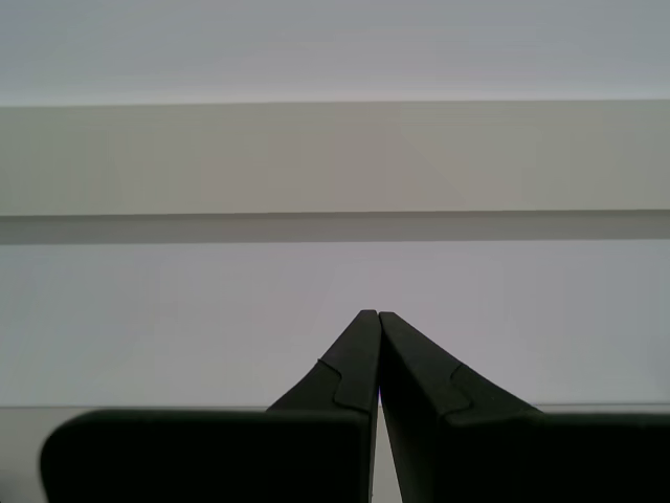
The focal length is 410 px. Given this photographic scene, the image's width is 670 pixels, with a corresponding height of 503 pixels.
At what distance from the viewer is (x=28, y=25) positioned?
41.4cm

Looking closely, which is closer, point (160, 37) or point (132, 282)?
point (160, 37)

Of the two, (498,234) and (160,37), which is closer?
(160,37)

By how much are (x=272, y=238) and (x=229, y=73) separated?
18.6 cm

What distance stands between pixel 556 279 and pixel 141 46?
53.7 centimetres

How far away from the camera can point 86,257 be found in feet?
1.647

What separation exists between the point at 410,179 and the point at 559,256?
21.4 cm

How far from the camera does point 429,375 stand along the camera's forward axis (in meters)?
0.068

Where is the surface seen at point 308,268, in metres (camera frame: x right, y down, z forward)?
(-0.041, 0.019, 0.498)

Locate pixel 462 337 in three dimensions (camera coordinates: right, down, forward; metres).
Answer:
(0.154, 0.108, 0.518)

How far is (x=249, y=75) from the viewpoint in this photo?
0.423 metres

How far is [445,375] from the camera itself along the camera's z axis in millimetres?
68

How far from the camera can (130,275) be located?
507 mm

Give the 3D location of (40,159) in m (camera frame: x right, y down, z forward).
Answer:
(-0.318, -0.099, 0.423)

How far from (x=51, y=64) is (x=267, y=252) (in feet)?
0.987

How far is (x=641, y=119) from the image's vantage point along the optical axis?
0.399m

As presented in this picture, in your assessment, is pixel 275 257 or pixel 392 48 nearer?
pixel 392 48

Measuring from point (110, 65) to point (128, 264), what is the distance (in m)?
0.228

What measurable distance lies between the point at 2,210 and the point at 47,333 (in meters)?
0.174

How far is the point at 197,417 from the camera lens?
0.034 metres

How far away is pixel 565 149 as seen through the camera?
16.24 inches
